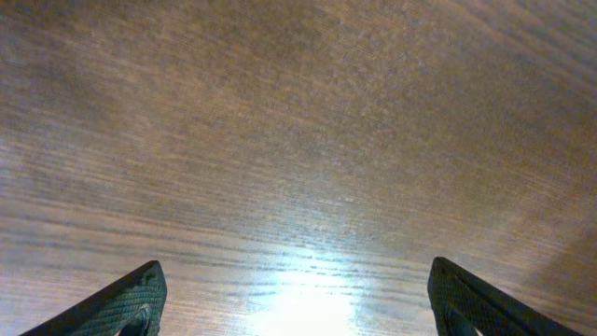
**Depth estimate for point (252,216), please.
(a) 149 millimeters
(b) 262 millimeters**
(a)

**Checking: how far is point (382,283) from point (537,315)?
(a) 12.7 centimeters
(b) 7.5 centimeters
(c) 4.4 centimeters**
(a)

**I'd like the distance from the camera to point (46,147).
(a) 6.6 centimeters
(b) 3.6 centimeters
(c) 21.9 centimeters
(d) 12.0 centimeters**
(d)

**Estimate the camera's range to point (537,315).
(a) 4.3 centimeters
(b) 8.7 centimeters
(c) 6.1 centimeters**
(c)

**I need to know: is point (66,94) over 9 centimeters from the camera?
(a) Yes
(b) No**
(a)

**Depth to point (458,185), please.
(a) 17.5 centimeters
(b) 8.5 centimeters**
(a)

